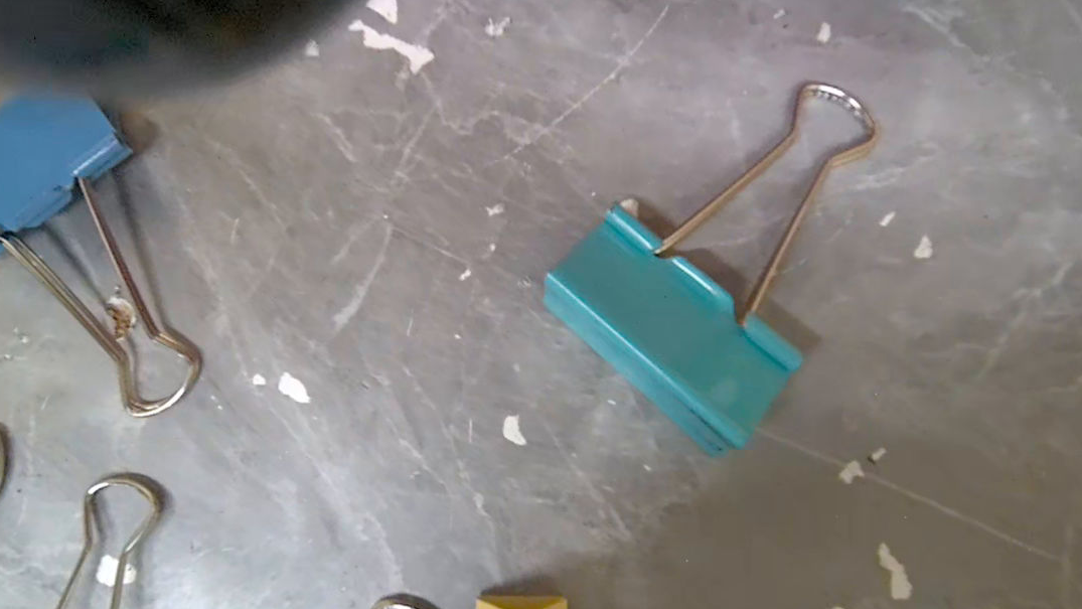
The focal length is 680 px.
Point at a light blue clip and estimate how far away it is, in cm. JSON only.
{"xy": [652, 313], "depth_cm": 14.3}
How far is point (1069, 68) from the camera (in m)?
0.153
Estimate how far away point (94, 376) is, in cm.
17.3
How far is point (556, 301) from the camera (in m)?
0.150
